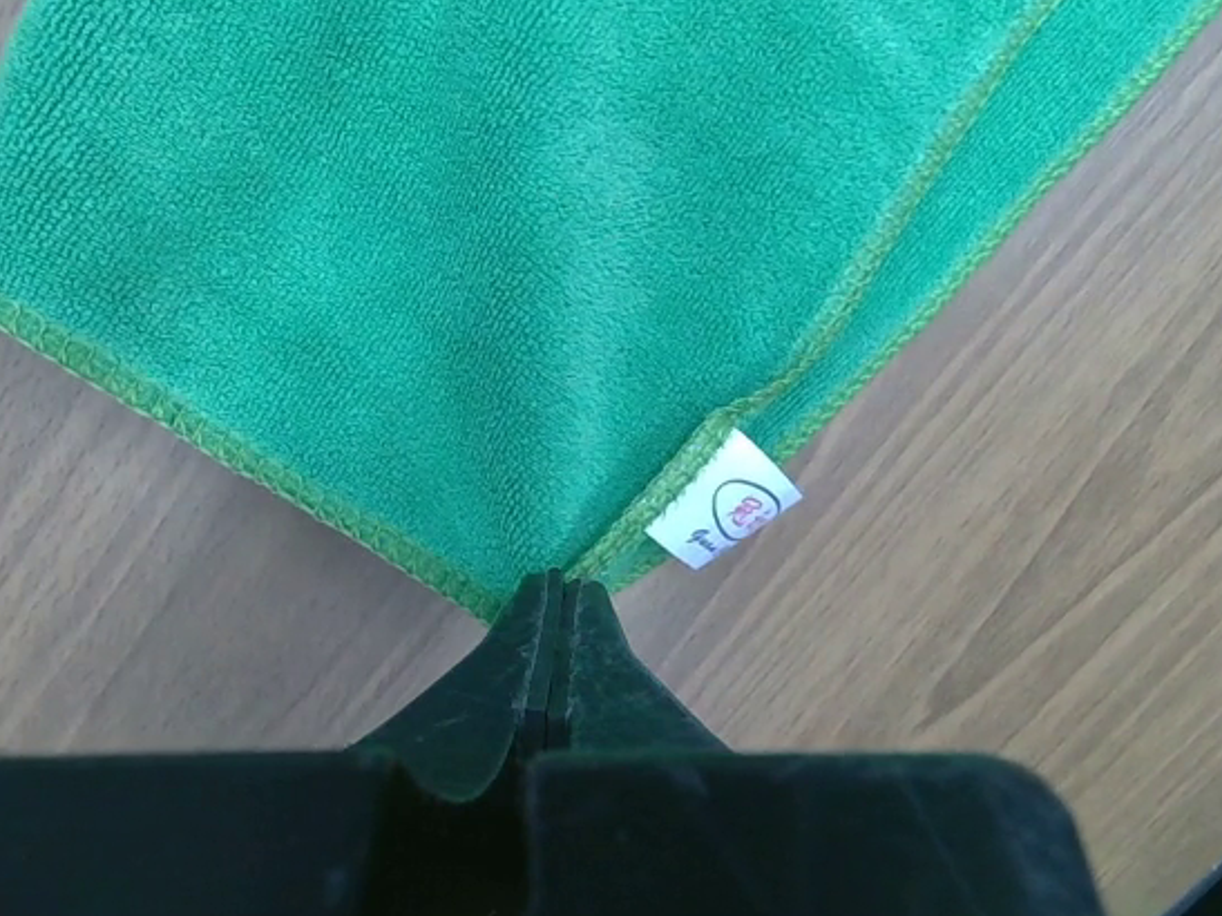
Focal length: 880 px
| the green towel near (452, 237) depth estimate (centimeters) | 16 |
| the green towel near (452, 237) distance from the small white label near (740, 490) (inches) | 3 |
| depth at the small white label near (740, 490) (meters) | 0.16 |
